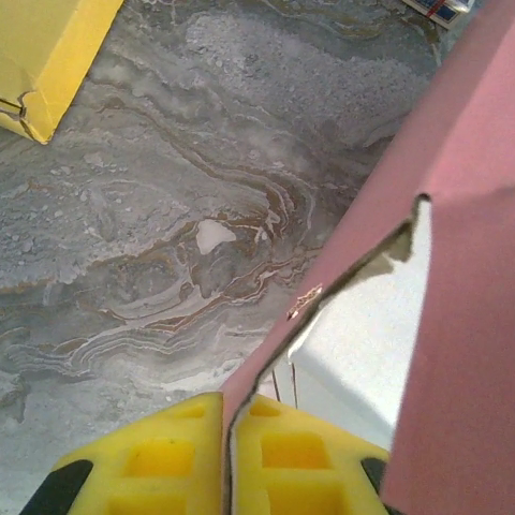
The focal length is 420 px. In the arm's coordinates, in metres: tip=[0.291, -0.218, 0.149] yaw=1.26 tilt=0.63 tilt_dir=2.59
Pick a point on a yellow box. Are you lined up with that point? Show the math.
Yellow box: pixel (9, 61)
Going straight down, the gripper lands at: (180, 364)
Offset right in the picture: about -0.083 m
Offset up in the picture: about 0.139 m
Picture right, in the arm's axes = (cos(yaw), sin(yaw)) = (cos(1.26), sin(1.26)) = (0.306, 0.952)
Picture up, in the arm's axes = (-sin(yaw), cos(yaw)) = (-0.952, 0.306)
Move = offset right * picture right + offset up * picture up = -0.083 * (0.306, 0.952) + 0.139 * (-0.952, 0.306) = (-0.158, -0.036) m
Target = tip + move = (0.291, -0.218) + (-0.158, -0.036) = (0.133, -0.254) m
Distance to move = sqrt((-0.158)^2 + (-0.036)^2) = 0.162 m
Lined up (within 0.02 m)? 0.162 >= 0.02, so no
